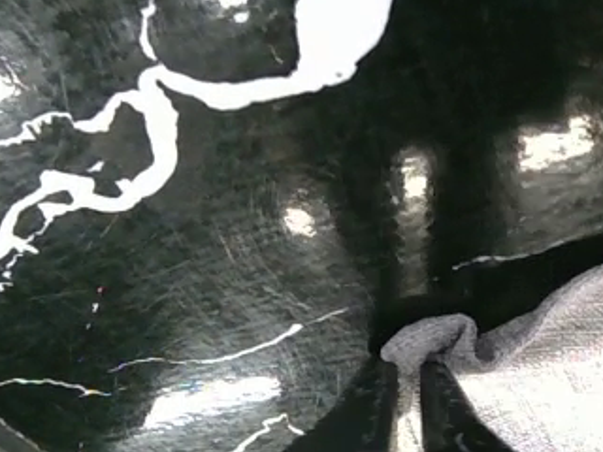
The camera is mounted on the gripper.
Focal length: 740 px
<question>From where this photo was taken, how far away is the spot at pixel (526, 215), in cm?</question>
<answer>Close to 11.6 cm.</answer>
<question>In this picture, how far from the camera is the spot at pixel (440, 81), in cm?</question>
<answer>10.3 cm or so.</answer>
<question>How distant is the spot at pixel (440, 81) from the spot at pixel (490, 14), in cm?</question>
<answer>Around 1.2 cm, point to point.</answer>
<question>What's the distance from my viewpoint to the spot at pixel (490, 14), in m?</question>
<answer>0.095 m, roughly.</answer>
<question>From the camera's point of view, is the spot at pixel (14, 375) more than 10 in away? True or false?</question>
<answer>false</answer>
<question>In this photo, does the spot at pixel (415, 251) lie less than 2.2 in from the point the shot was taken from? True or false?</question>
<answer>false</answer>
